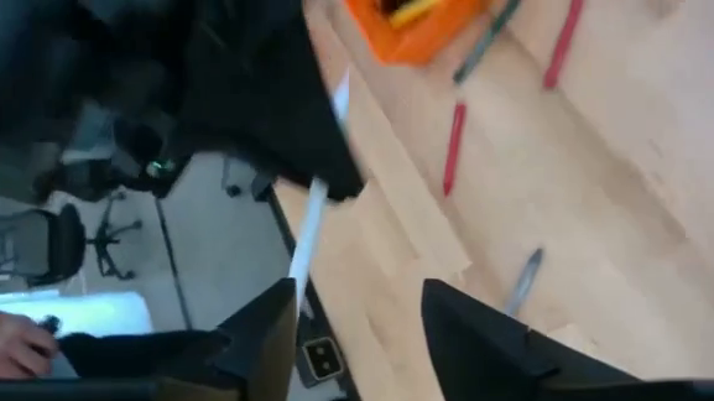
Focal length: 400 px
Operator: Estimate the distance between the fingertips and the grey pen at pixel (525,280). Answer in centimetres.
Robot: around 27.8 centimetres
